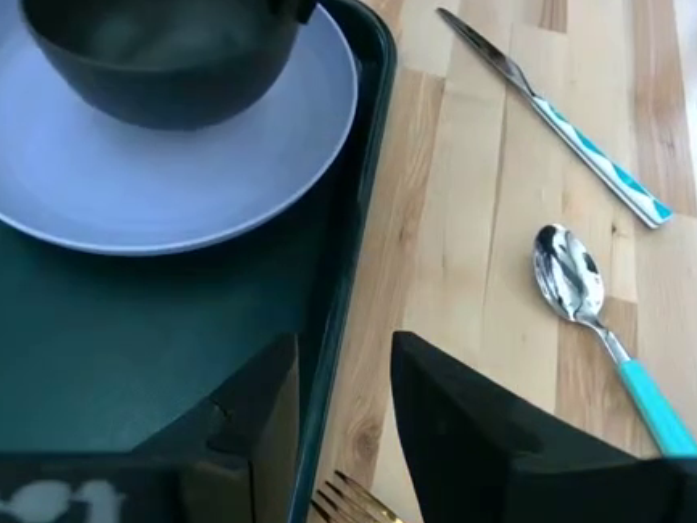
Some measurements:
Q1. If every pixel's y were replaced by height minus y, which side would the teal-handled spoon at 569,279 land on, right or left?
A1. right

Q2. Moving the teal-handled spoon at 569,279 the least distance sideways to touch a side border, which border, right or left, would it touch?
A2. right

Q3. Seen from the camera, does reaching the teal-and-white utensil handle at 647,206 from its left put the hand between the shiny fork at 354,512 and the teal-and-white utensil handle at 647,206?
A3. yes

Q4. In 'from the camera, the shiny fork at 354,512 is on the ___ of the teal-and-white utensil handle at 647,206', which option is correct, left or right?
A4. left

